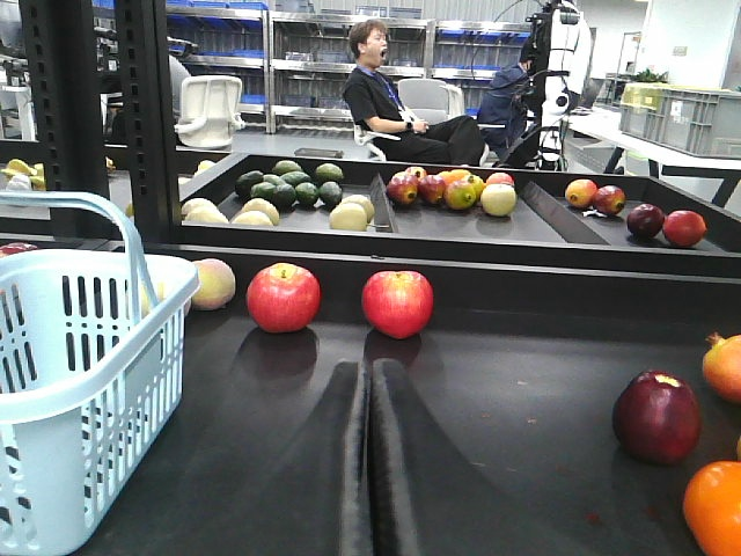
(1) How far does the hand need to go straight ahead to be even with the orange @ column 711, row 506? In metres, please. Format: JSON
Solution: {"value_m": 0.237}
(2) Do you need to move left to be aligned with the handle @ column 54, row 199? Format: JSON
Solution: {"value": true}
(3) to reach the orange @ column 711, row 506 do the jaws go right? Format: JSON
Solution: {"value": true}
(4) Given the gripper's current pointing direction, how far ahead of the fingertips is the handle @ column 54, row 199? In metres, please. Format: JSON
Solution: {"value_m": 0.326}
